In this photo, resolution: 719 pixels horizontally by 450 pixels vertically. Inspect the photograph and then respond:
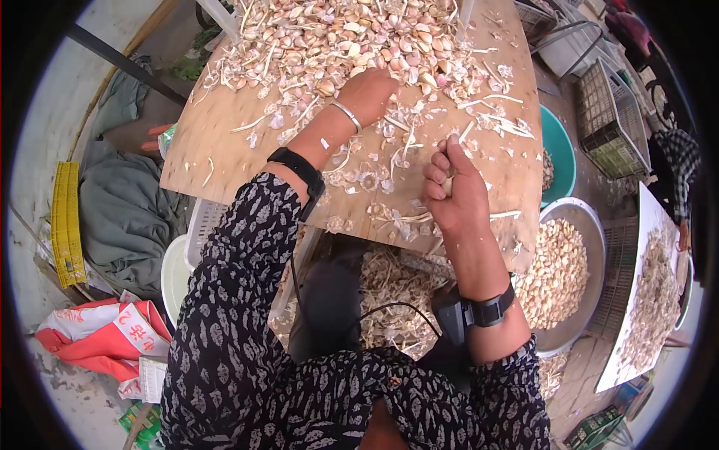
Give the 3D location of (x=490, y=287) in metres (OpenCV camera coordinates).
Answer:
(0.151, 0.067, 0.231)

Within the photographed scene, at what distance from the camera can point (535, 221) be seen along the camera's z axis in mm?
329

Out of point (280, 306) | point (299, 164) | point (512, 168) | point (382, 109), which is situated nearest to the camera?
point (299, 164)

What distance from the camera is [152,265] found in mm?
717

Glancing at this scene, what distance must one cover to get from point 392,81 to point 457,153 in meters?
0.16

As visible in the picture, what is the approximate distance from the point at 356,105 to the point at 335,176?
0.415 ft

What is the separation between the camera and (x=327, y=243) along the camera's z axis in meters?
0.78

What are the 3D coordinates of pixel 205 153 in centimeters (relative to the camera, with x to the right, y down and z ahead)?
(-35.0, -17.3, 41.7)

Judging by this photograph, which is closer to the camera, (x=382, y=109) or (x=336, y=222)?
(x=382, y=109)

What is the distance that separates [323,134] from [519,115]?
38.4 cm

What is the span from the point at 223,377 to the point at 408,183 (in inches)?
13.74

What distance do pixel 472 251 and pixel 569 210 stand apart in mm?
866

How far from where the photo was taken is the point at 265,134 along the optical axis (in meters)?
0.40

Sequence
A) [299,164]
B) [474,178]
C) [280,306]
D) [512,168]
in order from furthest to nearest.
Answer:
1. [280,306]
2. [512,168]
3. [299,164]
4. [474,178]

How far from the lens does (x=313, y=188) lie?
0.28 metres

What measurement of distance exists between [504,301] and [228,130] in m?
0.57

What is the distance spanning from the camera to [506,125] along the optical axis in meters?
0.34

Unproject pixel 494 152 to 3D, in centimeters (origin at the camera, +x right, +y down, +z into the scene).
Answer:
(24.0, -13.7, 34.2)

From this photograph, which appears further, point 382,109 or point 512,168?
point 512,168

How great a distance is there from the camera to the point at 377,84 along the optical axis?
285 mm

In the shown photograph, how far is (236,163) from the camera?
1.320ft

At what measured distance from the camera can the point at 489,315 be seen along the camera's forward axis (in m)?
0.23
